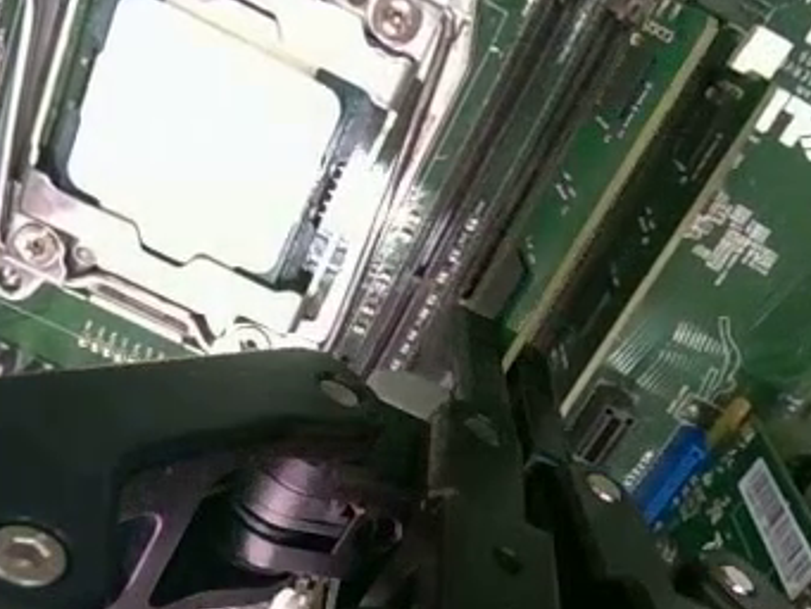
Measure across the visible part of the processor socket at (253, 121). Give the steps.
True span ~ 7.6 cm
Endpoints: (19, 64), (421, 162)
Apparent span = sqrt((421 - 19)**2 + (162 - 64)**2) = 414 px
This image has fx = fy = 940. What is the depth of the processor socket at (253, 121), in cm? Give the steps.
Distance = focal length * true span / apparent span = 940 * 7.6 / 414 = 17.3 cm
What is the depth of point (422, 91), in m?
0.168
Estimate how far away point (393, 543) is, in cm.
11.6
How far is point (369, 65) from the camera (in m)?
0.165
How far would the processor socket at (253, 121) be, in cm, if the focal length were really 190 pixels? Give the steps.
Distance = focal length * true span / apparent span = 190 * 7.6 / 414 = 3.5 cm
